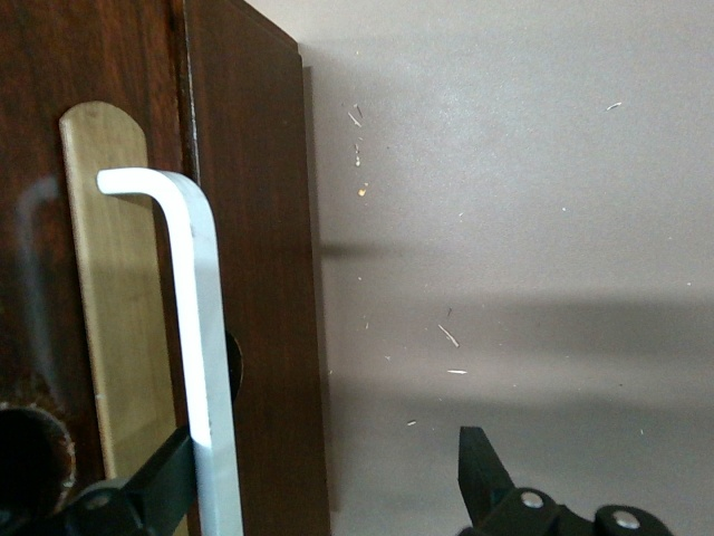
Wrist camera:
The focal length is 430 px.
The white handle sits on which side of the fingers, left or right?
left
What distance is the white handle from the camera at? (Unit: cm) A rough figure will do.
13
